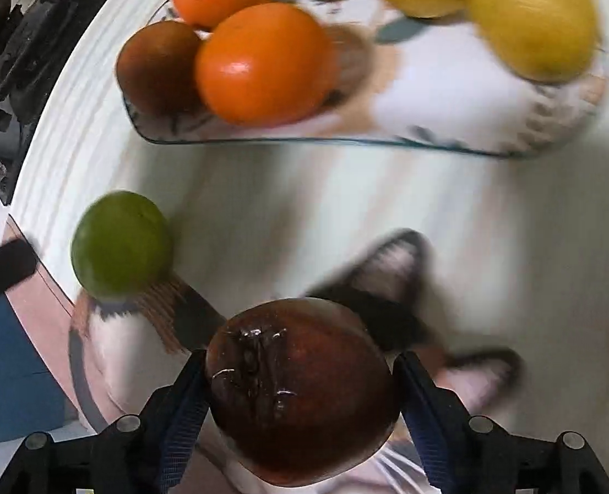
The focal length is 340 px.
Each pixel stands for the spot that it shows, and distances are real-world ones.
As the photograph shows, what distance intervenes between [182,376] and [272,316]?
0.03 meters

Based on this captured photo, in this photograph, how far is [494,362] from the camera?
12.3 cm

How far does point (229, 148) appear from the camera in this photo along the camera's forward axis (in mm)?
182

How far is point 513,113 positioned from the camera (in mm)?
120

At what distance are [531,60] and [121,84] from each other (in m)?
0.19

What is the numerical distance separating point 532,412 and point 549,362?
0.077 ft

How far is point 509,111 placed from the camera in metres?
0.12

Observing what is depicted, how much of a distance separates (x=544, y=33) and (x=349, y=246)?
0.12 metres

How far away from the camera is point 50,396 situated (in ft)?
3.90

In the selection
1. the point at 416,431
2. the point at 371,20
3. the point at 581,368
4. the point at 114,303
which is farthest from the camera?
the point at 114,303

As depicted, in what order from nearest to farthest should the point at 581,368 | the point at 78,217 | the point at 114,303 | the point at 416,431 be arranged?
1. the point at 416,431
2. the point at 581,368
3. the point at 114,303
4. the point at 78,217

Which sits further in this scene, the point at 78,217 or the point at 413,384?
the point at 78,217

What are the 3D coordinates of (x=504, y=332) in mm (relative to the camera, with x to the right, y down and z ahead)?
(85, 35, 123)

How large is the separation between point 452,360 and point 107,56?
14.66 inches

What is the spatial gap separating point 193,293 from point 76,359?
0.475ft

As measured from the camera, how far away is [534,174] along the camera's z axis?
0.408 ft

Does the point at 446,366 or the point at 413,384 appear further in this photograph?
the point at 446,366

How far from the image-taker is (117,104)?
232mm

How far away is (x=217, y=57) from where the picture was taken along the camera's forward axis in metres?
0.12

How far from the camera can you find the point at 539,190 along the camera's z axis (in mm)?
123

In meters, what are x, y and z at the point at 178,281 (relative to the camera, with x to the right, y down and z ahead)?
(-0.072, 0.019, 0.185)

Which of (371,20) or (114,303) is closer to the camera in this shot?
(371,20)

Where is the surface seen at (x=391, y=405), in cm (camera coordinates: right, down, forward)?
(2.7, 4.8, 9.4)
